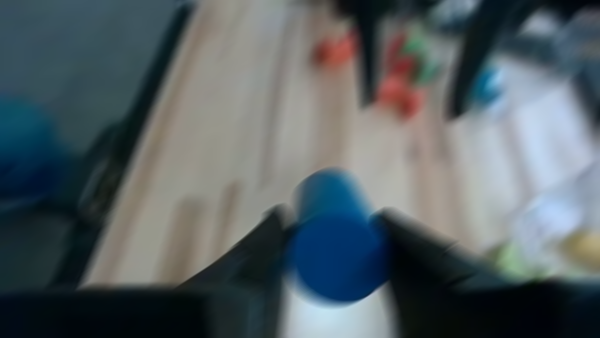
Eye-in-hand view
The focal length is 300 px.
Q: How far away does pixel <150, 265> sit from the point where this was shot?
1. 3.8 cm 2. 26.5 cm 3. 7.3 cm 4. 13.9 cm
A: 2
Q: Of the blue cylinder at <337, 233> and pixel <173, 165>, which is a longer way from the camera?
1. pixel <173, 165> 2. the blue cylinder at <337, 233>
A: 1
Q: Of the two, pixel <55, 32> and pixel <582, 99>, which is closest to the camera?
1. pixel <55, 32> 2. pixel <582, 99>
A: 1
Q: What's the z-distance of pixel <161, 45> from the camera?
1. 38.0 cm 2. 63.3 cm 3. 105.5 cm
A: 1
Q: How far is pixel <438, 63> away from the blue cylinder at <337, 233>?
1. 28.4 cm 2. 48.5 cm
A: 2
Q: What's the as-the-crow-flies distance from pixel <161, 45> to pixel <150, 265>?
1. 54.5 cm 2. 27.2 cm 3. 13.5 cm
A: 2
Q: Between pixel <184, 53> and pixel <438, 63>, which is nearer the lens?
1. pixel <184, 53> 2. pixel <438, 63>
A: 1
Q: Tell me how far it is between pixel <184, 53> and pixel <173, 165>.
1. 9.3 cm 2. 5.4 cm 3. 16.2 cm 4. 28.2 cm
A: 3
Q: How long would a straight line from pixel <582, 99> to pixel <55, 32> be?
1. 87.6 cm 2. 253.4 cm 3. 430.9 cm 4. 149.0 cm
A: 1
